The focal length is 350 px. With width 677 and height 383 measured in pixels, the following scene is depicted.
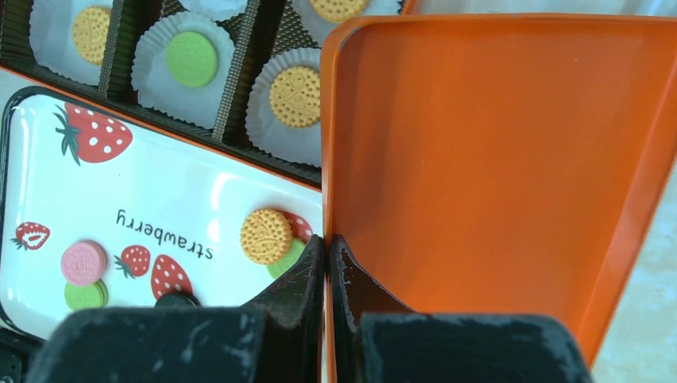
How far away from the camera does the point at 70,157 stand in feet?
1.10

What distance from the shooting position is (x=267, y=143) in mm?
281

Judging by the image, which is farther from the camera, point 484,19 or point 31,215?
point 31,215

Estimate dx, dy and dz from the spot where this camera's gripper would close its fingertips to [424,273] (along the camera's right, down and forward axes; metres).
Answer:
(0.045, 0.018, 0.017)

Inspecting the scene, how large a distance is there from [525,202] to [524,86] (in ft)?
0.18

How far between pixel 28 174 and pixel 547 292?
46.8 centimetres

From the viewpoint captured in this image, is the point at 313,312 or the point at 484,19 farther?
the point at 484,19

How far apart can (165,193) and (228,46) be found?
148 millimetres

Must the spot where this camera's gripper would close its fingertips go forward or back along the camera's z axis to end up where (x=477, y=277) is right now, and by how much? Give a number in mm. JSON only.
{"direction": "forward", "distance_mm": 26}

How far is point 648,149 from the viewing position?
0.18m

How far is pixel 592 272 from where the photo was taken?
19.8 centimetres

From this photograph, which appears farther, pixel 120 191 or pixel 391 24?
pixel 120 191

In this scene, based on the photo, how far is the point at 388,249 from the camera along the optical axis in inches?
6.19

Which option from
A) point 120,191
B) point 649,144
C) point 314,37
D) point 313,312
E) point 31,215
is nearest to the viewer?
point 313,312

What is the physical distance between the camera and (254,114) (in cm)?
27.8

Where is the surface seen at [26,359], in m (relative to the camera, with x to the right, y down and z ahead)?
(-0.352, 0.187, 0.386)

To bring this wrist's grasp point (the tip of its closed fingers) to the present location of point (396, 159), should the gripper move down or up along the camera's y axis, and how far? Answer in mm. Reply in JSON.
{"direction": "up", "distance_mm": 35}

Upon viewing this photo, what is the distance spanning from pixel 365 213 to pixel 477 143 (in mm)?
59

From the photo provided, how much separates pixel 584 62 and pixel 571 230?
0.08m

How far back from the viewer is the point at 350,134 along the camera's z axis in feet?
0.43

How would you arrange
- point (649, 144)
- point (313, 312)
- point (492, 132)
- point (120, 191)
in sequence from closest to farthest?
point (313, 312), point (492, 132), point (649, 144), point (120, 191)

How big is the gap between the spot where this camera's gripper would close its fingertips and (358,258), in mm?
17

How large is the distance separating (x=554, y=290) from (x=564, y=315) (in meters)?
0.02

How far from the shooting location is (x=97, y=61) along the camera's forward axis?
0.30 m

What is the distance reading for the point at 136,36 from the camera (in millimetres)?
278

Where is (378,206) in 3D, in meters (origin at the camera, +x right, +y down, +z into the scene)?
(0.017, 0.005, 0.149)

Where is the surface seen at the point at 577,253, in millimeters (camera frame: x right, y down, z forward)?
(131, 33, 188)
